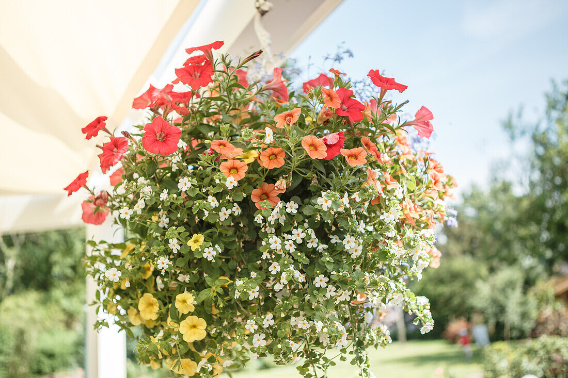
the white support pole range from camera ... 1.365 meters.
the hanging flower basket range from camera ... 0.733 meters.
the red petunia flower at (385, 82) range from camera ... 0.764 meters.
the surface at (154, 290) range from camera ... 0.811 meters.
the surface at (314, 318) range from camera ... 0.716 meters.
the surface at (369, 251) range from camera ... 0.766 meters.
